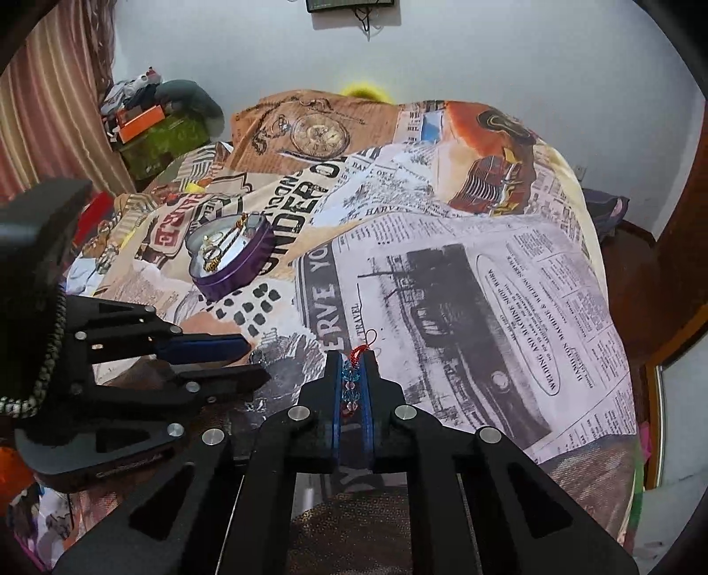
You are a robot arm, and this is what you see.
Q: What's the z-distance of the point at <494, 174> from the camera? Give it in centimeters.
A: 38.0 centimeters
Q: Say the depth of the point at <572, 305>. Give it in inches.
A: 6.8 inches
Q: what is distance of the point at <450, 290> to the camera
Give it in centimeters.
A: 19.5 centimeters
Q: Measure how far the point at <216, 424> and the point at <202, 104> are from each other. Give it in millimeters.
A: 1723 millimeters
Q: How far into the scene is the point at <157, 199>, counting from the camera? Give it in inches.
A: 31.7 inches
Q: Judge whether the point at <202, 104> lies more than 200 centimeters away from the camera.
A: no
